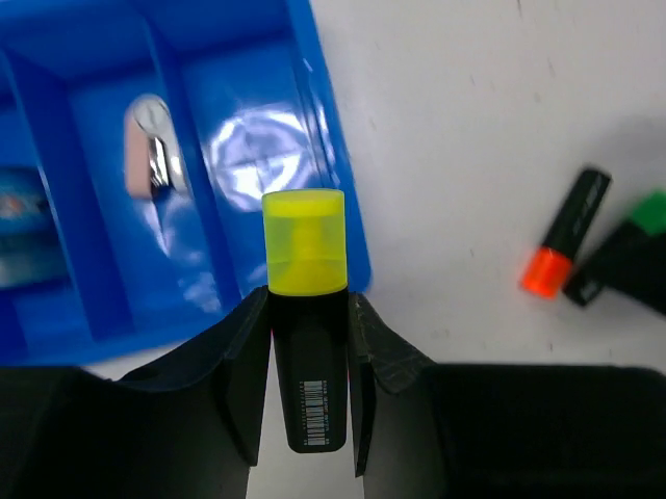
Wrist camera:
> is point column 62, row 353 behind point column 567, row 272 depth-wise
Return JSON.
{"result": false}
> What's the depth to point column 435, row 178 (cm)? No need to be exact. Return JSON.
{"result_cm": 31}
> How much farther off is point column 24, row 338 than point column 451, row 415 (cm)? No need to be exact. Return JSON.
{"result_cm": 27}
